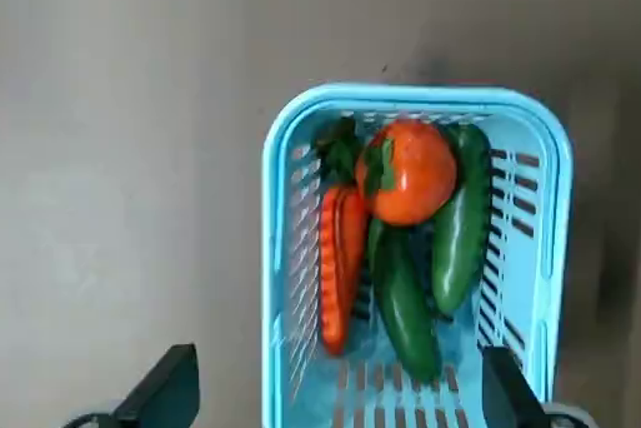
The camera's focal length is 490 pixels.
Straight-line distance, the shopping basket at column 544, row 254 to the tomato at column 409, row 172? 115mm
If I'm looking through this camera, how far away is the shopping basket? 327mm
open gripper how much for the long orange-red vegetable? 38mm
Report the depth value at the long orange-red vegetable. 428mm
